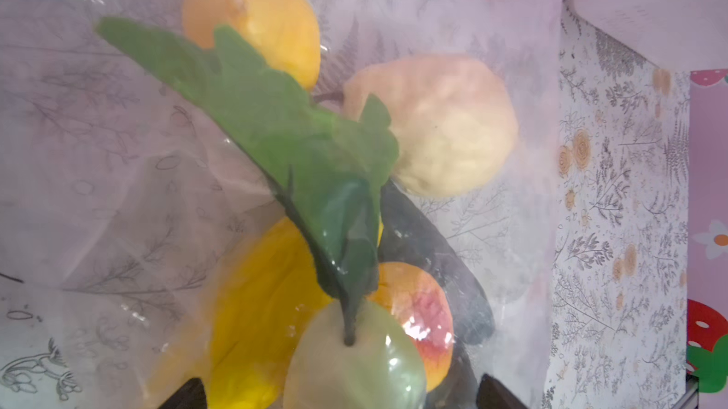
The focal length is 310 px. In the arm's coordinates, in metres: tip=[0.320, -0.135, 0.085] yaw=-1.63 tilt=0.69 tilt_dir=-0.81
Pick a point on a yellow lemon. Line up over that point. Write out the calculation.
Yellow lemon: at (285, 40)
Spot straight below the gripper: (341, 397)
Gap right in the picture ≈ -0.007 m
Gap up in the picture ≈ 0.117 m
Picture right, in the arm's axes = (cos(yaw), sin(yaw)) = (cos(-1.63), sin(-1.63)) = (-0.059, -0.998)
Picture up, in the arm's axes = (-sin(yaw), cos(yaw)) = (0.998, -0.059)
Move = gap right * picture right + gap up * picture up = -0.007 * (-0.059, -0.998) + 0.117 * (0.998, -0.059) = (0.117, 0.000) m
Target = tip + move = (0.320, -0.135) + (0.117, 0.000) = (0.437, -0.135) m
Distance to move = sqrt(0.117^2 + 0.000^2) = 0.117 m
Lined up before moving (within 0.02 m)? 0.117 >= 0.02, so no
